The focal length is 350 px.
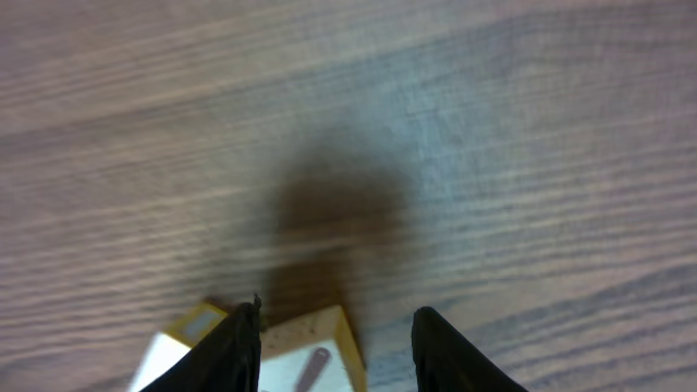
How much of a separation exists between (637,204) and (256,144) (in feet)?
0.470

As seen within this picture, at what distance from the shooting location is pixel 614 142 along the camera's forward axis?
12.8 cm

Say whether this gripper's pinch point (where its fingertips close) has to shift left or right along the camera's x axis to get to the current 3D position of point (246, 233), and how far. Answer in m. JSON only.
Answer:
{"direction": "left", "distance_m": 0.038}

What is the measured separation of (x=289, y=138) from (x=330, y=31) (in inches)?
1.73

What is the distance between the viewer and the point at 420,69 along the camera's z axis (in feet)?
0.434

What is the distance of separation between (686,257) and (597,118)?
0.196 feet

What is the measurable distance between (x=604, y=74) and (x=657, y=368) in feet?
0.358

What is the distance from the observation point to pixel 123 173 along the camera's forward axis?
141 mm

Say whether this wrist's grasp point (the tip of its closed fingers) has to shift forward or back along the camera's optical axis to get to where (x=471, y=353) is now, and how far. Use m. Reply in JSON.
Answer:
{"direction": "back", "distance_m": 0.027}

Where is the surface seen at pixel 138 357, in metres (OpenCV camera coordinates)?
(-0.083, 0.066, 0.142)

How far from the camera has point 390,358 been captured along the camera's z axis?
5.31 inches

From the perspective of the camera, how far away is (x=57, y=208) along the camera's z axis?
14.3 centimetres

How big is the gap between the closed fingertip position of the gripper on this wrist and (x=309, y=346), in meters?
0.019

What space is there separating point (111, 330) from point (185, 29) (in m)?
0.124

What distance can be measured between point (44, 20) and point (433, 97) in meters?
0.159

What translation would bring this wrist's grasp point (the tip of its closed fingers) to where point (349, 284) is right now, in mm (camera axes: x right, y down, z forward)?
(2, 0, 41)

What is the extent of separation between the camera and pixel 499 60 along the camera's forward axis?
0.130 metres

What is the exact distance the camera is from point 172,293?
0.140 meters

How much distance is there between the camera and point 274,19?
136 millimetres

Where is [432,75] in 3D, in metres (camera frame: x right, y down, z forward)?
(0.033, -0.044, 0.132)

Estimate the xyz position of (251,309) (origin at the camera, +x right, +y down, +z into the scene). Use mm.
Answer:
(-24, 29, 90)

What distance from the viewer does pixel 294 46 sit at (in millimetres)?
135
